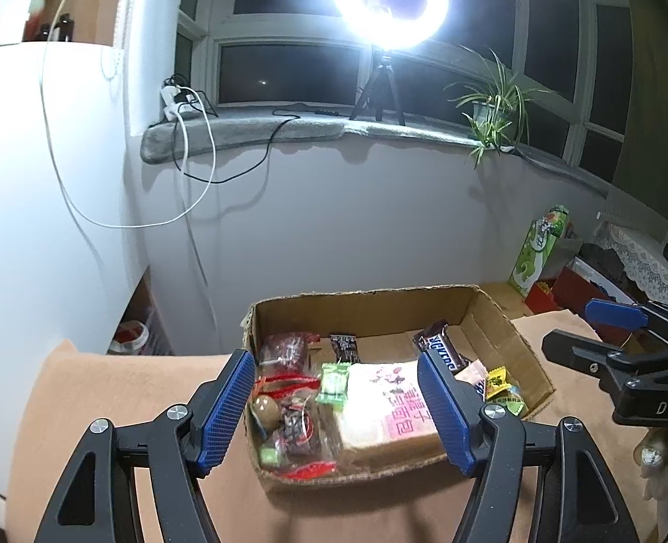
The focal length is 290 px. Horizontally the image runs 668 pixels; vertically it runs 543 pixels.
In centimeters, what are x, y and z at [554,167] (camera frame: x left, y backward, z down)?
(-69.2, -67.6, -33.2)

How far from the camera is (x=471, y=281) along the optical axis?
2.803ft

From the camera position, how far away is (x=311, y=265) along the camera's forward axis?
70.9 centimetres

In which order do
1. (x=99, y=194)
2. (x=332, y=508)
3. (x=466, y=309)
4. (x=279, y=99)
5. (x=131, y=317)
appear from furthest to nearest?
(x=279, y=99), (x=131, y=317), (x=99, y=194), (x=466, y=309), (x=332, y=508)

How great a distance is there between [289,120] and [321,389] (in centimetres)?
50.0

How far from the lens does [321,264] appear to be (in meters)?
0.71

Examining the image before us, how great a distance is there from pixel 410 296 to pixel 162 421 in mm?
270

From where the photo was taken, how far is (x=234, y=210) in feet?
1.97

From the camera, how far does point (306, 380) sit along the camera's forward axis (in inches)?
8.70

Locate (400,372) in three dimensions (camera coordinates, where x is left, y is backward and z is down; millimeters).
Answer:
(-58, -237, 87)

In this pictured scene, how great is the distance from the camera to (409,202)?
26.17 inches

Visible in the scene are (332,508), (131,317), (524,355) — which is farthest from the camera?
(131,317)

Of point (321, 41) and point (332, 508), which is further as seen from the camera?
point (321, 41)

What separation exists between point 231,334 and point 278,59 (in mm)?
1148

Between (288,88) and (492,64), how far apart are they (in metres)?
1.11

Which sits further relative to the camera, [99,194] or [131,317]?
[131,317]

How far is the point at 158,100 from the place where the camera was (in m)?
0.55

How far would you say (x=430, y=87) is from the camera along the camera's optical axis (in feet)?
3.81

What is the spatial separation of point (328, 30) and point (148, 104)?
2.939ft

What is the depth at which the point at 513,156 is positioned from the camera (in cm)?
63.3

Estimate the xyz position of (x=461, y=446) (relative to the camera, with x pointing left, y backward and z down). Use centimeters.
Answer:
(-3.6, -6.6, 5.0)

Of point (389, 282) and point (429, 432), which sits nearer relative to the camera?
point (429, 432)

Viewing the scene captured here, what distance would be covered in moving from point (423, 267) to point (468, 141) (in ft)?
1.19
